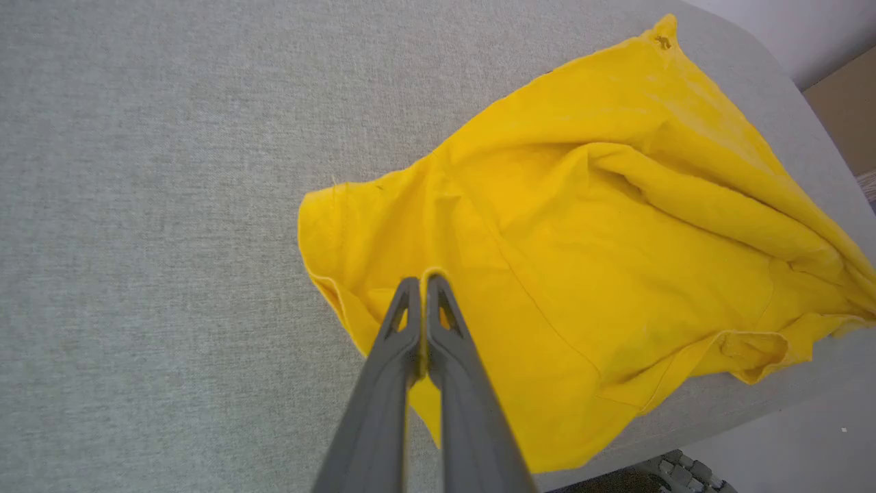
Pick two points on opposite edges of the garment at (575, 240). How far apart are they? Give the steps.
Physical size ≈ 19.2 cm
Edge pixels: (504, 98), (658, 404)
Size in pixels = √((658 - 504)² + (404 - 98)²) = 343 px
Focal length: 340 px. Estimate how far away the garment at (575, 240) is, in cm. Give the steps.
Distance = focal length · physical size / size in pixels = 340 · 19.2 / 343 = 19.0 cm
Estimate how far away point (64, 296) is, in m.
0.13
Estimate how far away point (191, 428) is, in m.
0.13
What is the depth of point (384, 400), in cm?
6.2
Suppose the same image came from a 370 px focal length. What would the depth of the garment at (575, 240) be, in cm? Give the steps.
Distance = focal length · physical size / size in pixels = 370 · 19.2 / 343 = 20.7 cm
